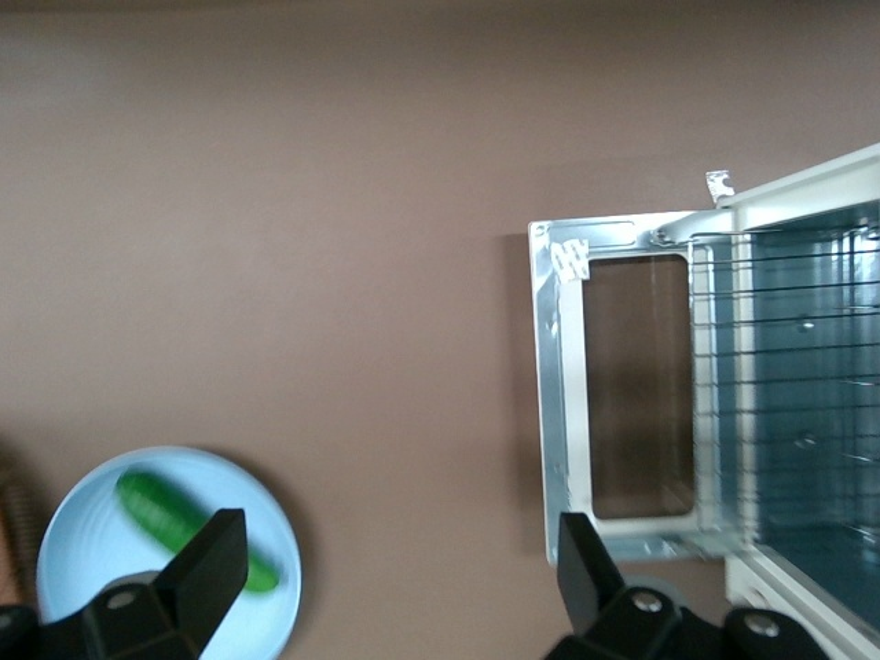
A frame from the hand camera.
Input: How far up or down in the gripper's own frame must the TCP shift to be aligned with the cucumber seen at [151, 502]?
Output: It's 5.1 inches down in the gripper's frame.
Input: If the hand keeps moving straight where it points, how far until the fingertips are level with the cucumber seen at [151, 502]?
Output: I'd say 10.8 inches.
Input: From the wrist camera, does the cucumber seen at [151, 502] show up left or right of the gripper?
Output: It's left for the cucumber seen at [151, 502].
